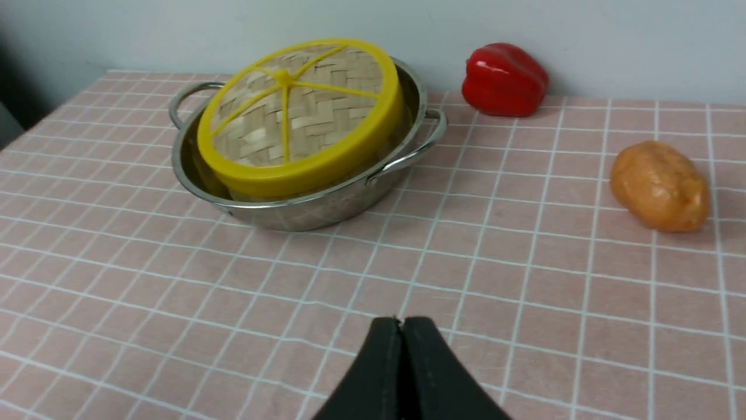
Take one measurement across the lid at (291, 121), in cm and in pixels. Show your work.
Real span ~ 21.3 cm
Opposite edges: (201, 155), (398, 82)
Span in pixels = sqrt((398 - 201)**2 + (155 - 82)**2) = 210 px
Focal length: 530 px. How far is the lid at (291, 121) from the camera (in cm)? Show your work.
Distance from the camera = focal length * real span / span in pixels = 530 * 21.3 / 210 = 53.8 cm
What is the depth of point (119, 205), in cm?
66.0
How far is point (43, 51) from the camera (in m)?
0.972
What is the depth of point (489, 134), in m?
0.598
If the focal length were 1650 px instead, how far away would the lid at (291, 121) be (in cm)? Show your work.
Distance from the camera = focal length * real span / span in pixels = 1650 * 21.3 / 210 = 167.4 cm
